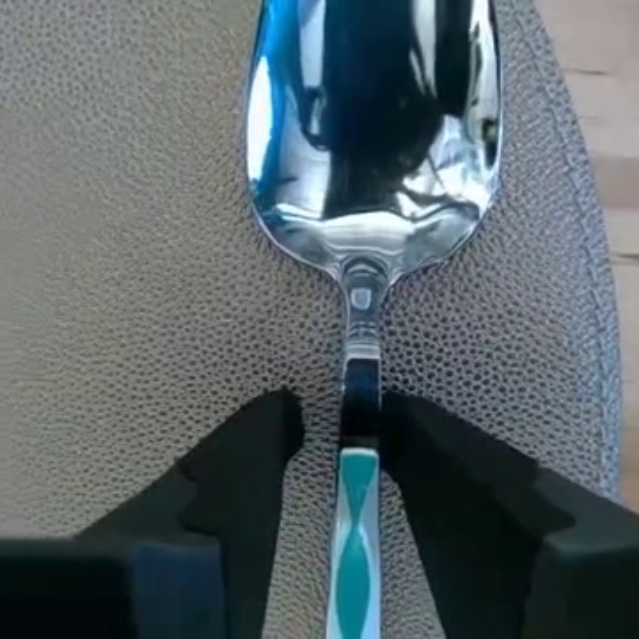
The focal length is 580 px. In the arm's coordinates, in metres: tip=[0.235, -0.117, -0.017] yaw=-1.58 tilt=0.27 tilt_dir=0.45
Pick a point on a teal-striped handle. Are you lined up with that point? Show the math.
Teal-striped handle: at (357, 515)
Spot straight below the gripper: (349, 417)
Error right in the image ≈ 0.002 m
Error up in the image ≈ -0.013 m
Image right, in the arm's axes = (cos(yaw), sin(yaw)) = (cos(-1.58), sin(-1.58)) = (-0.009, -1.000)
Image up, in the arm's axes = (-sin(yaw), cos(yaw)) = (1.000, -0.009)
Move = error right × image right + error up × image up = 0.002 × (-0.009, -1.000) + (-0.013) × (1.000, -0.009) = (-0.013, -0.002) m
Goal = tip + move = (0.235, -0.117) + (-0.013, -0.002) = (0.222, -0.119) m
Distance to move = √((-0.013)² + (-0.002)²) = 0.013 m
Lined up (within 0.02 m)? 0.013 < 0.02, so yes
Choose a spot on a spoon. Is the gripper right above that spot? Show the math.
Spoon: at (370, 125)
Spot straight below the gripper: (349, 417)
Error right in the image ≈ 0.003 m
Error up in the image ≈ 0.052 m
Image right, in the arm's axes = (cos(yaw), sin(yaw)) = (cos(-1.58), sin(-1.58)) = (-0.009, -1.000)
Image up, in the arm's axes = (-sin(yaw), cos(yaw)) = (1.000, -0.009)
Move = error right × image right + error up × image up = 0.003 × (-0.009, -1.000) + 0.052 × (1.000, -0.009) = (0.052, -0.003) m
Goal = tip + move = (0.235, -0.117) + (0.052, -0.003) = (0.287, -0.120) m
Distance to move = √(0.052² + (-0.003)²) = 0.052 m
Lined up (within 0.02 m)? 0.052 ≥ 0.02, so no
